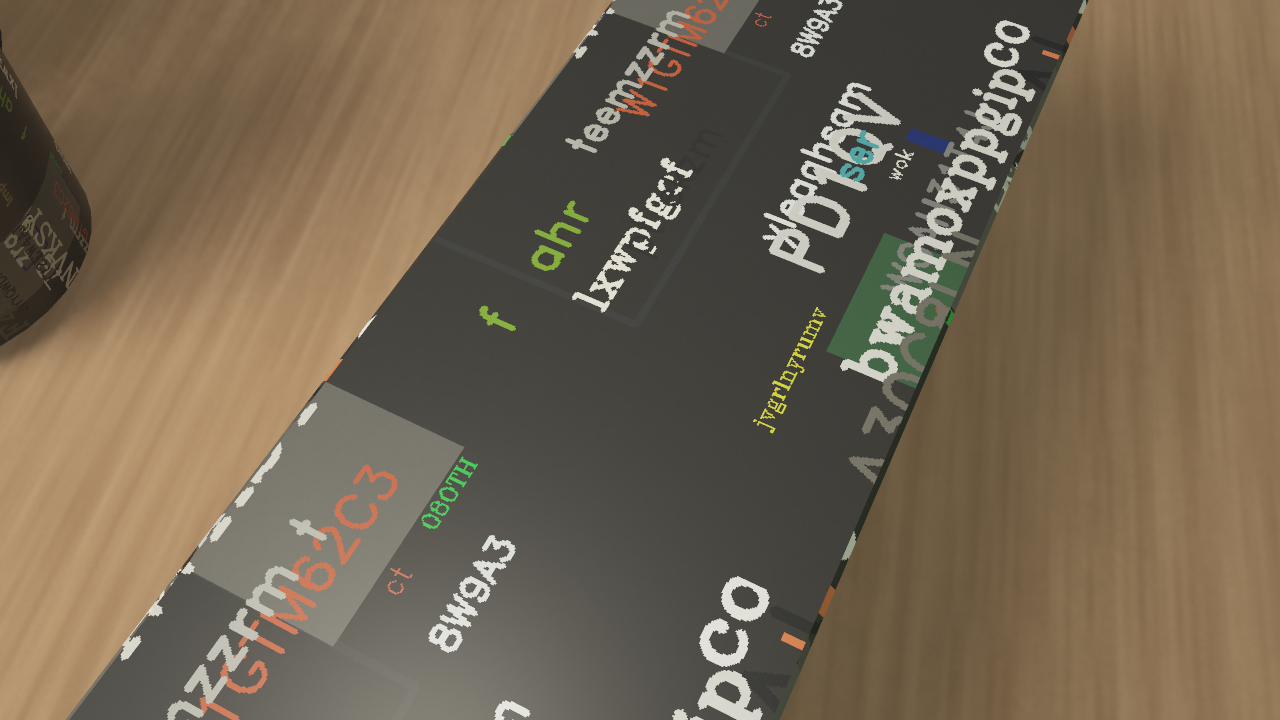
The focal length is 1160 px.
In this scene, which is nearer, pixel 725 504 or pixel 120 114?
pixel 725 504

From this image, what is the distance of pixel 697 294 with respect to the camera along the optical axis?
16.7 centimetres

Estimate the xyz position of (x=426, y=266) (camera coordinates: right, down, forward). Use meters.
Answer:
(-0.031, -0.014, 0.168)

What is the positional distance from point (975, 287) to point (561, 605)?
15.1cm

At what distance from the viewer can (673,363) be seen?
0.160 metres

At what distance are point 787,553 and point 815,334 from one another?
3.4cm

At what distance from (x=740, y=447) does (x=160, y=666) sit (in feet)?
0.249

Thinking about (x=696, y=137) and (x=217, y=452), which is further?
(x=217, y=452)

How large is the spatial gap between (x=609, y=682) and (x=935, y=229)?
3.31 inches

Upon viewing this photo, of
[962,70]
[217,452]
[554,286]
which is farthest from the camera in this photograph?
[217,452]

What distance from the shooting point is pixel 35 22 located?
295mm

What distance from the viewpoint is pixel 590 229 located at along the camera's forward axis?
172 millimetres

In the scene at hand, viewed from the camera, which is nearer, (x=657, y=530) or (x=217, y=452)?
(x=657, y=530)

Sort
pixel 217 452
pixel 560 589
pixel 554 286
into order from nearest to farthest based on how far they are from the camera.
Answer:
pixel 560 589, pixel 554 286, pixel 217 452

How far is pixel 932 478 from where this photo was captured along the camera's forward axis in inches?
9.14

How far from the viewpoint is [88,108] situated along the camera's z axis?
0.280 m

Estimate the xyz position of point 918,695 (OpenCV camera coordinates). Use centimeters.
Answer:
(5.0, 6.1, 20.9)

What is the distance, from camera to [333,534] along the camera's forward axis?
0.146 meters

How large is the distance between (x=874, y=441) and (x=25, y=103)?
0.585 feet

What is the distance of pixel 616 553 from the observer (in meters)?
0.145

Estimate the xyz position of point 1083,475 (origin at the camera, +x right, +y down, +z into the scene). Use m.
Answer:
(0.089, 0.023, 0.233)

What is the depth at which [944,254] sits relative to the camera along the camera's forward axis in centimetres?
17.2

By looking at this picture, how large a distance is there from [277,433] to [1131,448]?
174mm
